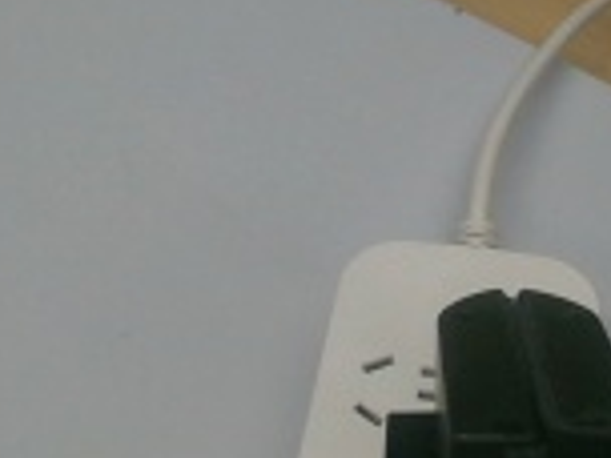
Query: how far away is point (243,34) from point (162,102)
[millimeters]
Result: I'd say 46 millimeters.
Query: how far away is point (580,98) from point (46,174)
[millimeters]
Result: I'd say 187 millimeters.
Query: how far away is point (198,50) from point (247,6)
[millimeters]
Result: I'd say 31 millimeters.
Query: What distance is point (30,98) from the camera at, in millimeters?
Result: About 331 millimeters.
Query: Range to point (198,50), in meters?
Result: About 0.343 meters.
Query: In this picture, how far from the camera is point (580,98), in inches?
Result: 12.3 inches from the camera.
